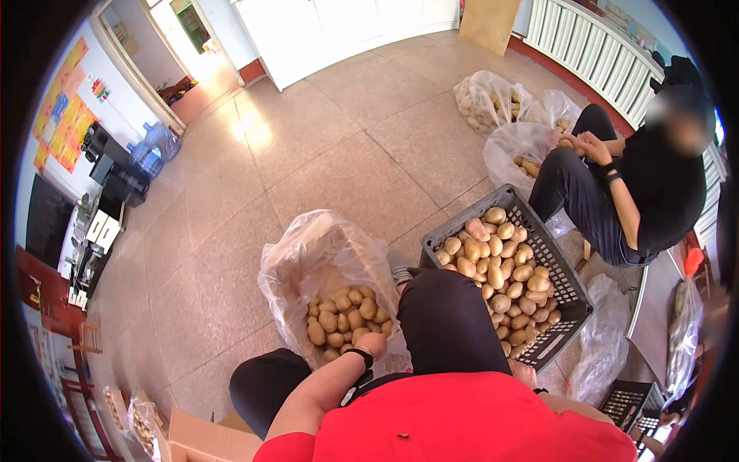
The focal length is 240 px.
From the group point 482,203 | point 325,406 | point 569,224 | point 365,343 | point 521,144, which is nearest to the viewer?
point 325,406

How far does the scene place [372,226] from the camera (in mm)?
931

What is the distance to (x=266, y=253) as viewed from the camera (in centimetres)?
76.4

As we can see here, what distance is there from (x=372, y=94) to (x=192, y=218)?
1.316 meters

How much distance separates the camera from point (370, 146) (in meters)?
1.073

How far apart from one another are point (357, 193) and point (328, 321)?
53.9 cm

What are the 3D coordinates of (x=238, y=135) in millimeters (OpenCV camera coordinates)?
(-889, -653, 1256)

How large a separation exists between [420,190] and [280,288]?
0.657 metres

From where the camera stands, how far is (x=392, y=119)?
3.690 feet

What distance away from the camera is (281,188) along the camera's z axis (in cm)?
105.5

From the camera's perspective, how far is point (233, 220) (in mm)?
1035

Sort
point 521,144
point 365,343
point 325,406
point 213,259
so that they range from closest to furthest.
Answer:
point 325,406, point 365,343, point 521,144, point 213,259

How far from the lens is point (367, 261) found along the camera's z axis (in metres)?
0.681

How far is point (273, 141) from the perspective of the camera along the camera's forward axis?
1203 mm

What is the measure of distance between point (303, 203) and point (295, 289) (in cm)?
40.4

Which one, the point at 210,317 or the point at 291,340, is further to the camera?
the point at 210,317

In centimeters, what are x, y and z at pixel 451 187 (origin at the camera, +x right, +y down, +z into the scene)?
(32.1, -20.3, 94.7)

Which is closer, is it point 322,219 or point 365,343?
point 365,343

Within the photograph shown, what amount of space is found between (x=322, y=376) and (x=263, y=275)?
413mm

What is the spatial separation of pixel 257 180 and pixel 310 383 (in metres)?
1.046

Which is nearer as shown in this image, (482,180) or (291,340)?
(291,340)

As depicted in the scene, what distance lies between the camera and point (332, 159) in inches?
42.52

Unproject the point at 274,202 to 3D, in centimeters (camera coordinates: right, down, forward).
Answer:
(-46.6, -15.4, 102.8)
